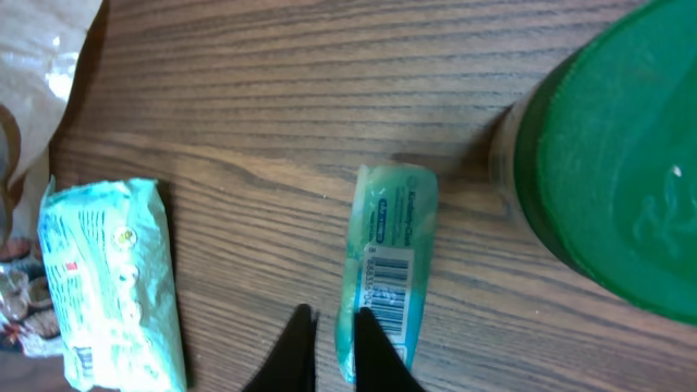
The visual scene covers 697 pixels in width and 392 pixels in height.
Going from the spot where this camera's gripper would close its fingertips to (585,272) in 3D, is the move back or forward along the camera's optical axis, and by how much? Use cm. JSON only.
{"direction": "back", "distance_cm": 2.2}

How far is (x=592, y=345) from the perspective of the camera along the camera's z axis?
14.5cm

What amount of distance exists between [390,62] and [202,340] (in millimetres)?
179

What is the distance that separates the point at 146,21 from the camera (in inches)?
7.70

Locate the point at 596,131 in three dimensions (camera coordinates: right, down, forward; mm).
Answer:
(49, -12, 69)

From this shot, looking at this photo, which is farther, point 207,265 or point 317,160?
point 207,265

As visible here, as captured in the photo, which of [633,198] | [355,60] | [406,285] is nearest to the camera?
[633,198]

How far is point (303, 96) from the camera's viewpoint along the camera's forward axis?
0.568 ft

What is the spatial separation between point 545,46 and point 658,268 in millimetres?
109

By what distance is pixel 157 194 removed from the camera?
0.606 ft

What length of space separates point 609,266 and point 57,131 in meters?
0.28

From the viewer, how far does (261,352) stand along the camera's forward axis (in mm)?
188

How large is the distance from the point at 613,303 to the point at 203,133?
0.678 ft

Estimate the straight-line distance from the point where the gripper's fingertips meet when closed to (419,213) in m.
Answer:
0.04

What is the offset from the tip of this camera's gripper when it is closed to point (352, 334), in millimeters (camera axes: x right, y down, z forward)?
(2, 12, 22)

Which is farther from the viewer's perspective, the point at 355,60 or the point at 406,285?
the point at 355,60

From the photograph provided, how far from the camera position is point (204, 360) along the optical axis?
0.20m

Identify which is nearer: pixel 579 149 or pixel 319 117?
pixel 579 149

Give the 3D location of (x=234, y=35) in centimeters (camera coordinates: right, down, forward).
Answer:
(-5.7, -8.2, 18.2)

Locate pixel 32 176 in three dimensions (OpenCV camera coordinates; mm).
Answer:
(-184, -10, 205)

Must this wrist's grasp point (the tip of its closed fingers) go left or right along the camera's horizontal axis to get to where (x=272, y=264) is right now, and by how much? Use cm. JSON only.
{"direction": "left", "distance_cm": 3.7}

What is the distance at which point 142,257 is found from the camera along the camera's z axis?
0.18 metres

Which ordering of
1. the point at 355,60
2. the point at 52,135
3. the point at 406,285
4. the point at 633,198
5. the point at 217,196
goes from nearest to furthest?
the point at 633,198 → the point at 406,285 → the point at 355,60 → the point at 217,196 → the point at 52,135

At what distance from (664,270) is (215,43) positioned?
0.653 ft

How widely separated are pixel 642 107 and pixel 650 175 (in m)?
0.01

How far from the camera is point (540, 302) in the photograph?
0.491ft

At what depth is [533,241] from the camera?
149 mm
